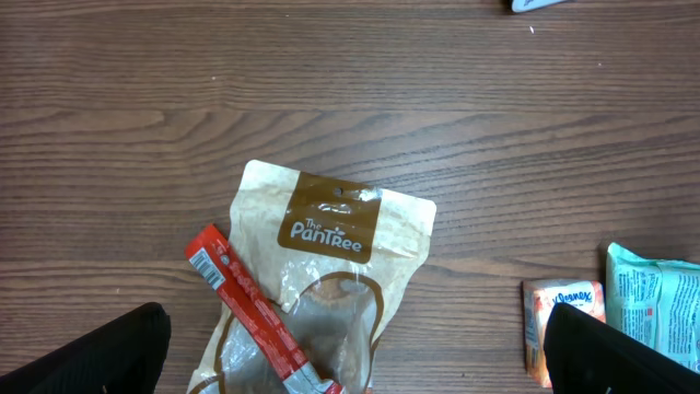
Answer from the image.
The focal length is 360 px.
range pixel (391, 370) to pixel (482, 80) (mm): 248
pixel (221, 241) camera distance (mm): 268
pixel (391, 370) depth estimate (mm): 280
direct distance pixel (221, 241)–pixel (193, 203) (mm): 44
